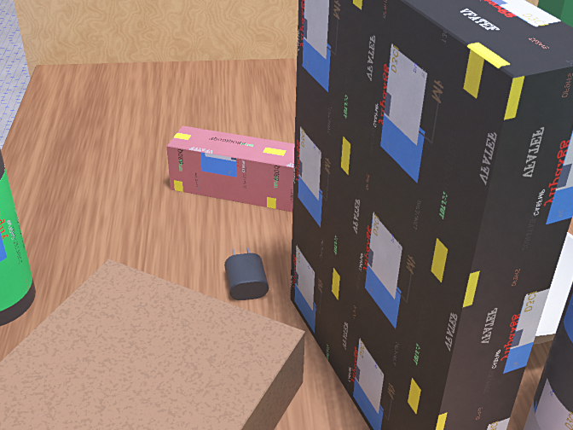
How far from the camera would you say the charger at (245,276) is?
about 59.7 cm
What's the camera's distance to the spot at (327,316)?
about 53.5 cm
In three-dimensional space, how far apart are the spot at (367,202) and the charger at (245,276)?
about 19.3 cm
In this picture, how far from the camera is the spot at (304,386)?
about 53.5 cm
